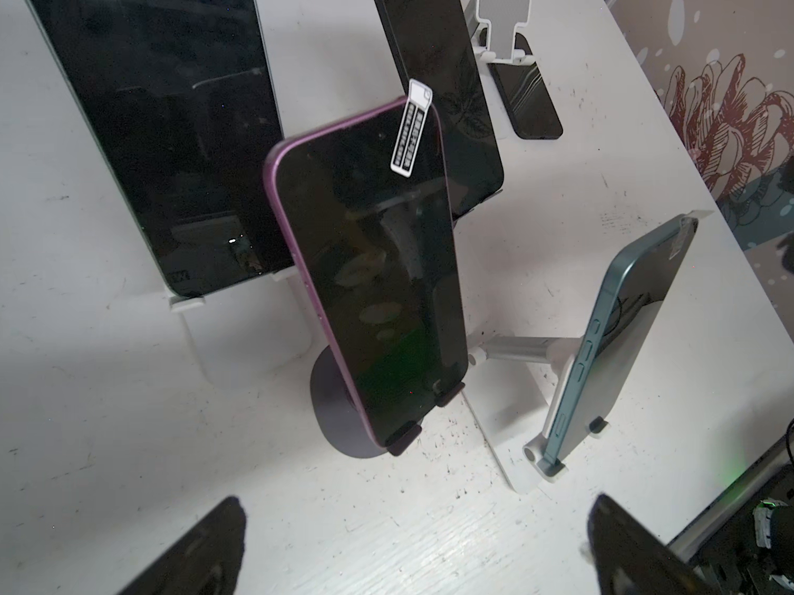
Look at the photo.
Reading the image from left to right, which do you come to first, the blue-edged phone at (639, 278) or the purple-edged phone at (365, 220)?
Answer:
The purple-edged phone
If the blue-edged phone at (639, 278) were packed so it is in the same image column as the purple-edged phone at (365, 220), would that mean pushing it right?
Answer:
No
